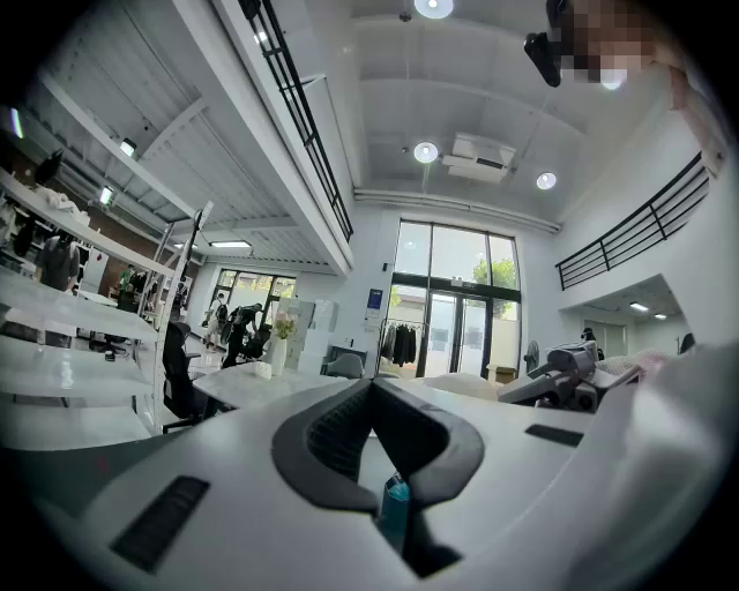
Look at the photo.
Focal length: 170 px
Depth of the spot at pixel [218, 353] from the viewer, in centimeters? About 349.8 cm
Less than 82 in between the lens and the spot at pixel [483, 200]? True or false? False
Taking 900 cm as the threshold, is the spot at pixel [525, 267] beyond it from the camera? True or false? False
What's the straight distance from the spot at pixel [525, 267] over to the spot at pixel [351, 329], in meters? About 4.876 m
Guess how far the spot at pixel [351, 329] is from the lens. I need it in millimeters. About 3882 mm
